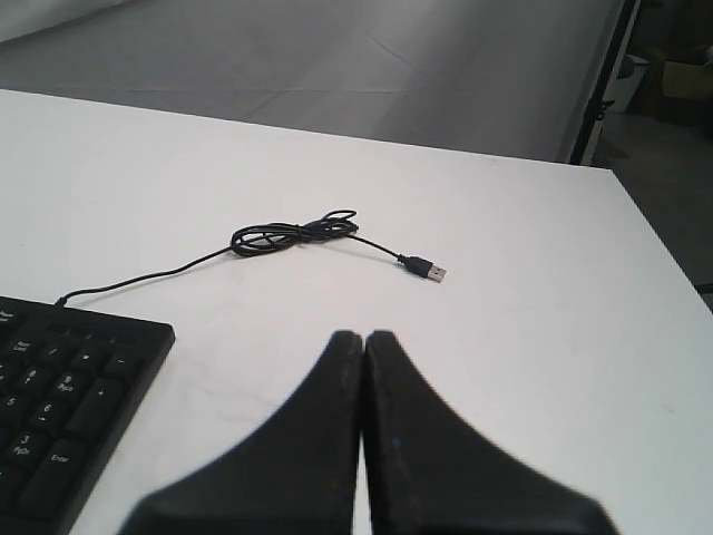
Projected onto the approach axis, the distance from the fingertips to the keyboard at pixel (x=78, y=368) comes to 0.149 m.
The side of the gripper that the keyboard is on is the left.
